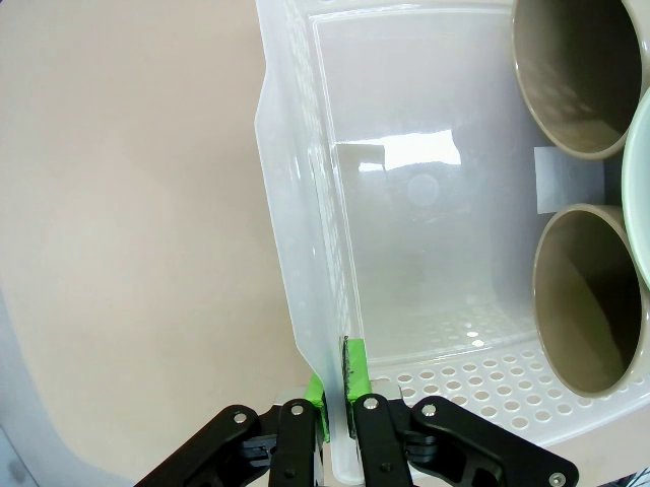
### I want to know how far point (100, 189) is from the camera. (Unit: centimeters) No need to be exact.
~24 cm

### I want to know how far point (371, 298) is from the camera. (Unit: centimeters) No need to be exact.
~21 cm

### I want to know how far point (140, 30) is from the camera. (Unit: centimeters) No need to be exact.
~21 cm

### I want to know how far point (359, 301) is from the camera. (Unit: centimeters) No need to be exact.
~21 cm

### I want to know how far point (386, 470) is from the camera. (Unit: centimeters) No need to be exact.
~7 cm

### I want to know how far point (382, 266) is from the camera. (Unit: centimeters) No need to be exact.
~20 cm

